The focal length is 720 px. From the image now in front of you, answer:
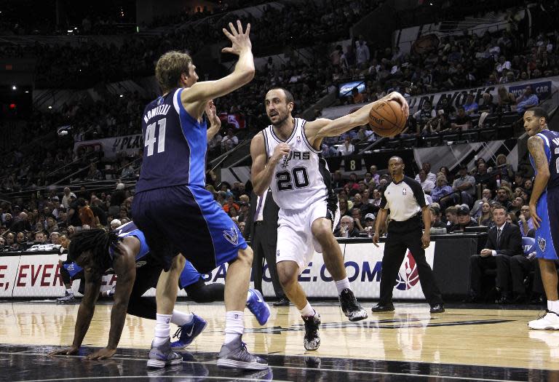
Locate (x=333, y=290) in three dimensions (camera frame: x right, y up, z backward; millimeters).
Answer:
(916, -1685, -12164)

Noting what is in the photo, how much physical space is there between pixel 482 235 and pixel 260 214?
136 inches

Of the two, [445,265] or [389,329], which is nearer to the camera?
[389,329]

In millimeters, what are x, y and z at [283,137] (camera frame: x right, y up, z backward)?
(34, 459, -6141)

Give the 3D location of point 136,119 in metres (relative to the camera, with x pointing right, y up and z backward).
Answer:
(-6.24, 3.11, -31.39)

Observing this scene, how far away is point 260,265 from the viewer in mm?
11938

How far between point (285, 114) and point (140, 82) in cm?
3104

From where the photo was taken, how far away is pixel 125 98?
114ft

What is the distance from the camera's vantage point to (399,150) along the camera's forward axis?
1692cm

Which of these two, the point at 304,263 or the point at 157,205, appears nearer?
the point at 157,205

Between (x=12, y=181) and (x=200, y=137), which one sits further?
(x=12, y=181)

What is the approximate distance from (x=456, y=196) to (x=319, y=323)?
29.5 feet

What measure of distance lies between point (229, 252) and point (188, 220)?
0.35 metres

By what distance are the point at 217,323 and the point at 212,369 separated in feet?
14.4

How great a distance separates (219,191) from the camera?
684 inches

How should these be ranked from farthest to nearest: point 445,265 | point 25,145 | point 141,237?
point 25,145 > point 445,265 > point 141,237

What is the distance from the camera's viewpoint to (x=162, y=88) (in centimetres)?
502

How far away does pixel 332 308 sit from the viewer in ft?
35.6

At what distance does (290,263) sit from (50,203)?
18376 millimetres

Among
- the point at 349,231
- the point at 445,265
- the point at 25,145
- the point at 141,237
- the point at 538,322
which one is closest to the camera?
the point at 141,237

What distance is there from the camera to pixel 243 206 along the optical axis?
50.5ft

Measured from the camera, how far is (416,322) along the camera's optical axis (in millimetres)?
8188

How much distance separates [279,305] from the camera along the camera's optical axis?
11.4 metres
